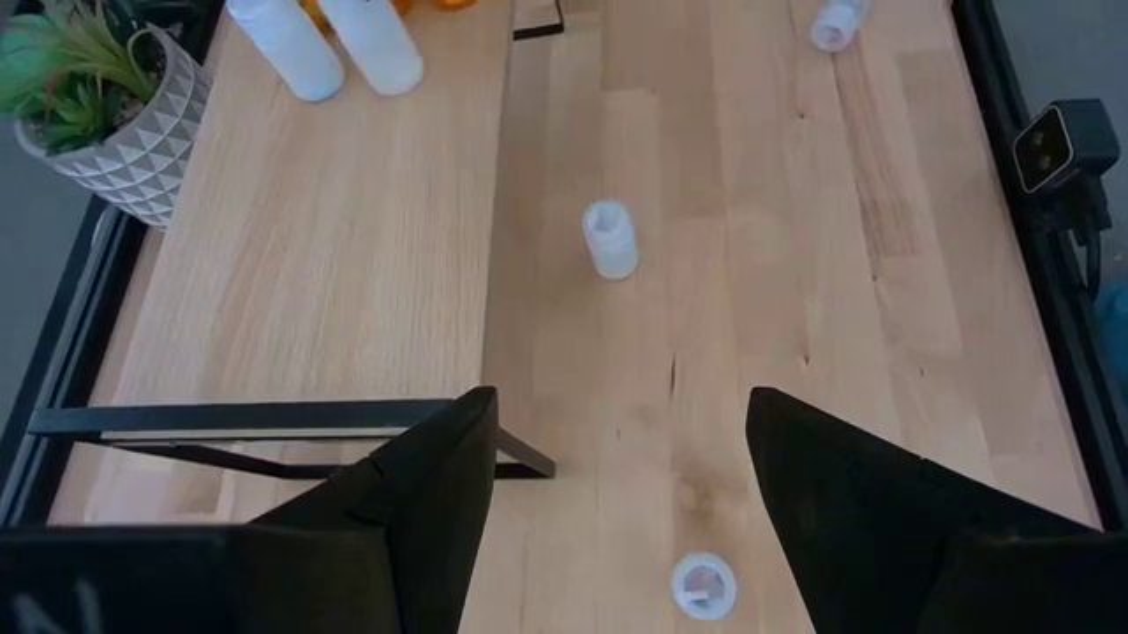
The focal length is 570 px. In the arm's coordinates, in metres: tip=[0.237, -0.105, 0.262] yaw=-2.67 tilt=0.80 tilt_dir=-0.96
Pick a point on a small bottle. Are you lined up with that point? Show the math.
Small bottle: at (291, 25)
Where the gripper would land if lowered vertically: (648, 538)
Error right in the image ≈ -0.165 m
Error up in the image ≈ 0.236 m
Image right, in the arm's axes = (cos(yaw), sin(yaw)) = (cos(-2.67), sin(-2.67)) = (-0.891, -0.454)
Image up, in the arm's axes = (-sin(yaw), cos(yaw)) = (0.454, -0.891)
Move = error right × image right + error up × image up = -0.165 × (-0.891, -0.454) + 0.236 × (0.454, -0.891) = (0.254, -0.135) m
Target = tip + move = (0.237, -0.105) + (0.254, -0.135) = (0.491, -0.240) m
Length of the move = √(0.254² + (-0.135)²) = 0.288 m
Lined up (within 0.02 m)? 0.288 ≥ 0.02, so no
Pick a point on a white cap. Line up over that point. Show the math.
White cap: at (702, 580)
Where the gripper would land if lowered vertically: (648, 538)
Error right in the image ≈ 0.029 m
Error up in the image ≈ -0.025 m
Image right, in the arm's axes = (cos(yaw), sin(yaw)) = (cos(-2.67), sin(-2.67)) = (-0.891, -0.454)
Image up, in the arm's axes = (-sin(yaw), cos(yaw)) = (0.454, -0.891)
Move = error right × image right + error up × image up = 0.029 × (-0.891, -0.454) + (-0.025) × (0.454, -0.891) = (-0.037, 0.009) m
Target = tip + move = (0.237, -0.105) + (-0.037, 0.009) = (0.200, -0.096) m
Length of the move = √((-0.037)² + 0.009²) = 0.038 m
Lined up before the move (within 0.02 m)? 0.038 ≥ 0.02, so no
